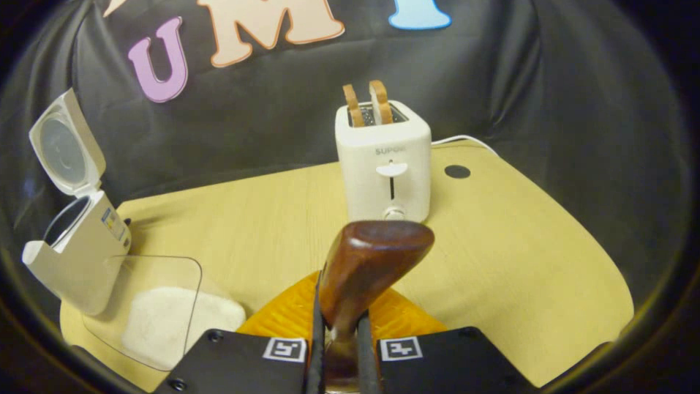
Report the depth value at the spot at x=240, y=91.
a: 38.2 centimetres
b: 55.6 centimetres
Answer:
b
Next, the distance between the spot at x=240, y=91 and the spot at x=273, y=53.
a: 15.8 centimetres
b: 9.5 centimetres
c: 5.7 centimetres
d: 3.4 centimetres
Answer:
a
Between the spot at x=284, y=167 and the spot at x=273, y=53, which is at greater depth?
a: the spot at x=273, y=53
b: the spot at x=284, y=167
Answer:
b
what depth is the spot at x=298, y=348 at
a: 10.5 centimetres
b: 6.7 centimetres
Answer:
b
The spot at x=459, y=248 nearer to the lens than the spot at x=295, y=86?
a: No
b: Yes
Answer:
b
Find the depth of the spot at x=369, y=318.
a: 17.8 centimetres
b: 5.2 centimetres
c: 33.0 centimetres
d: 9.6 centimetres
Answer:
d
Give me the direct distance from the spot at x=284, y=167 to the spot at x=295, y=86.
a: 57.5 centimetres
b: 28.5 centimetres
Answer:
b
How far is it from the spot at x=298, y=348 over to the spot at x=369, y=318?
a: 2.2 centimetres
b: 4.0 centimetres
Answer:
b
